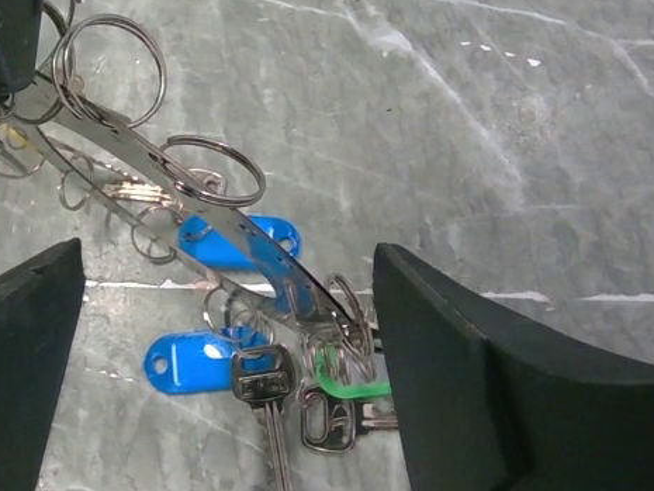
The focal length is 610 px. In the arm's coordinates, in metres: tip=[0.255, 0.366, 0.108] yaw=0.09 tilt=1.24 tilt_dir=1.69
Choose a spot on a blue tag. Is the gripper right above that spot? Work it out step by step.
Blue tag: pixel (189, 356)
Going straight down, the gripper lands at: (261, 318)
Gap right in the image ~ -0.028 m
Gap up in the image ~ -0.014 m
Image right, in the arm's axes = (cos(yaw), sin(yaw)) = (cos(0.09), sin(0.09)) = (0.996, 0.090)
Image up, in the arm's axes = (-sin(yaw), cos(yaw)) = (-0.090, 0.996)
Move = gap right * image right + gap up * image up = -0.028 * (0.996, 0.090) + (-0.014) * (-0.090, 0.996) = (-0.027, -0.016) m
Target = tip + move = (0.255, 0.366) + (-0.027, -0.016) = (0.228, 0.350) m
Distance to move = sqrt((-0.027)**2 + (-0.016)**2) = 0.031 m
Lined up (within 0.02 m)? 0.031 >= 0.02, so no
